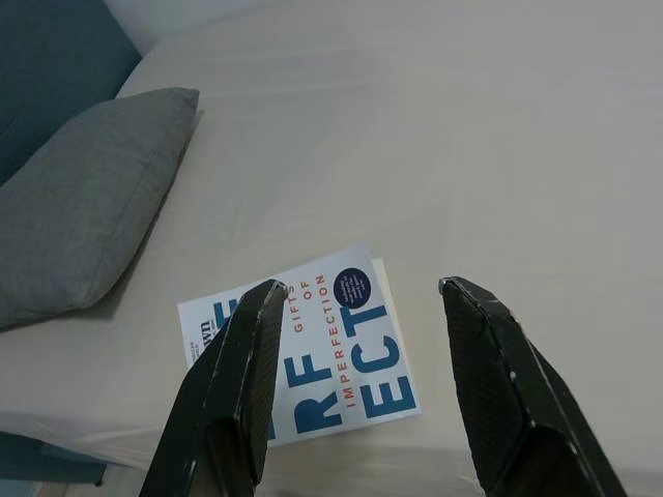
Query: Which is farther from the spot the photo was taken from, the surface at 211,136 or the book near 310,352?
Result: The surface at 211,136, by depth.
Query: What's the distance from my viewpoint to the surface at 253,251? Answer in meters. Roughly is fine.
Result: About 0.48 m.
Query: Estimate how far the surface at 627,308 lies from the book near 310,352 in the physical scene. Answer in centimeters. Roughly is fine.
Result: Around 26 cm.
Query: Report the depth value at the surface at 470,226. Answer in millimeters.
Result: 416 mm, roughly.
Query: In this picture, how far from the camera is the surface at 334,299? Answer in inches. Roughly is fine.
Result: Looks like 14 in.
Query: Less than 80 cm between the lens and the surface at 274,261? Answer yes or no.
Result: Yes
